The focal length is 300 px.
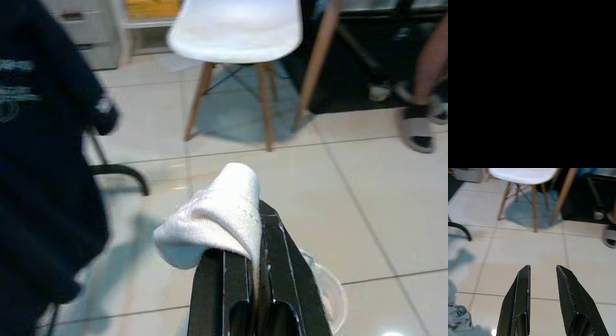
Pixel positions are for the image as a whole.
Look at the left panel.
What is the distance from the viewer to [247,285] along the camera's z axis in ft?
0.214

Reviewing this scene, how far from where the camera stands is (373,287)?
826 mm

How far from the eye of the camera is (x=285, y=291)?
6.4 cm

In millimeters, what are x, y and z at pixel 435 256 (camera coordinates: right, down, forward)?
(624, 261, 878)

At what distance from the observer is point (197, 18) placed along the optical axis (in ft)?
3.387

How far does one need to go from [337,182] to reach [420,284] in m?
0.392

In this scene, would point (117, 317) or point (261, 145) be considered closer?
point (117, 317)

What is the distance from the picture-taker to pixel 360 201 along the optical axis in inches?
39.74

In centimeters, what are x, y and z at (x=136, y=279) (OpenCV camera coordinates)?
(-26.2, 33.3, 90.0)

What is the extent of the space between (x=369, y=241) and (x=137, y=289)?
0.708 meters

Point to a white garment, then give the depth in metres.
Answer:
(210,223), 0.076 metres

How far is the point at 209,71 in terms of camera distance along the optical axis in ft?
3.443

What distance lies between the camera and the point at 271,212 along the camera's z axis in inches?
3.48

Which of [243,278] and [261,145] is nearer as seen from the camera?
[243,278]

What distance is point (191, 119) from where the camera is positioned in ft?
3.832

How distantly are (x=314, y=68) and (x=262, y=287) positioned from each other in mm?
1123

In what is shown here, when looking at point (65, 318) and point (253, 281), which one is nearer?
point (253, 281)

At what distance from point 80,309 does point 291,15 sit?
1.103 meters
